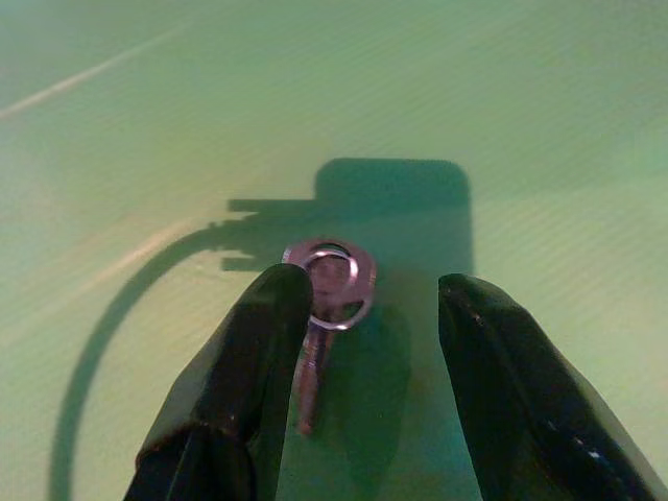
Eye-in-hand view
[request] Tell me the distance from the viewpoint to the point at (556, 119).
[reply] The camera is 5.5 in from the point at (556, 119).
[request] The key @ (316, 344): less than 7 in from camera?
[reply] Yes
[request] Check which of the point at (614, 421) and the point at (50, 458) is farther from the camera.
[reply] The farther one is the point at (50, 458).
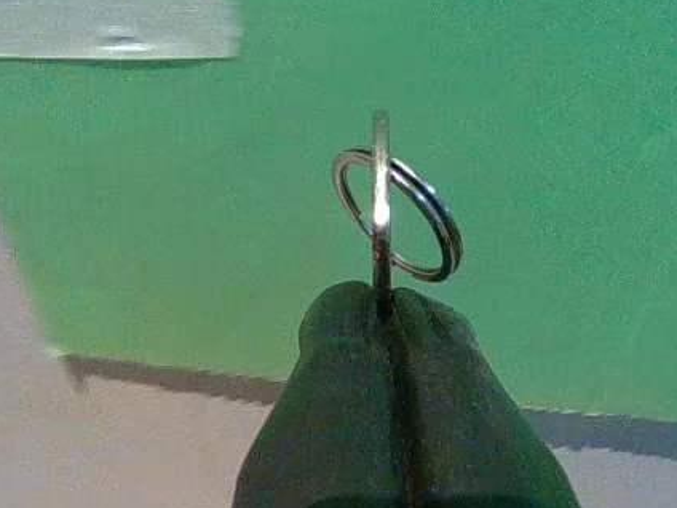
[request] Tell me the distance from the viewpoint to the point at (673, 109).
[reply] The camera is 5.0 in from the point at (673, 109).
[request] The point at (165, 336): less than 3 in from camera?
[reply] No
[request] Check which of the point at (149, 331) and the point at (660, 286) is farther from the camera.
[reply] The farther one is the point at (149, 331).
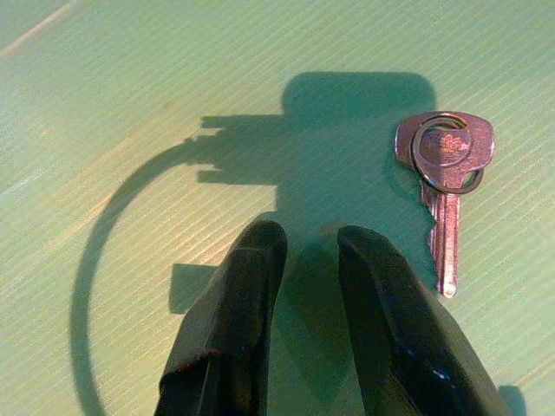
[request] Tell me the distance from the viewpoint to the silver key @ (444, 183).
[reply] The camera is 4.1 in from the silver key @ (444, 183).
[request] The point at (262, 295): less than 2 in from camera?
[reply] No
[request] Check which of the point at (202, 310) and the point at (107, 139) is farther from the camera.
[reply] The farther one is the point at (107, 139).
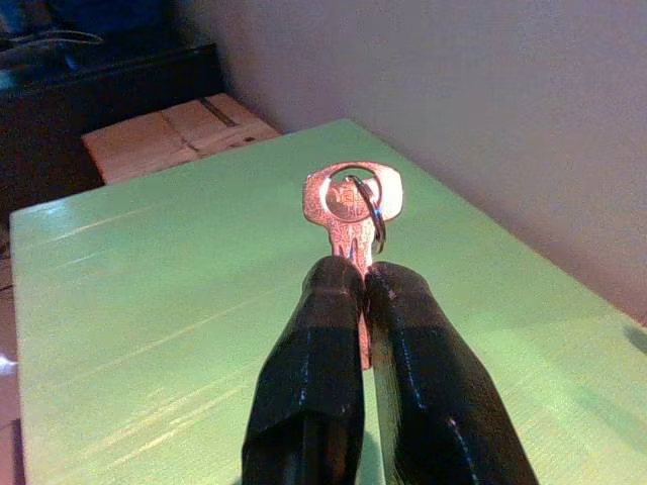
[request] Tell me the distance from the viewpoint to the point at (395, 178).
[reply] The camera is 4.9 in from the point at (395, 178).
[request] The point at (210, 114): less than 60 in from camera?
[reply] Yes
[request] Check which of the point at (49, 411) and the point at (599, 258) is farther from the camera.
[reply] The farther one is the point at (599, 258).
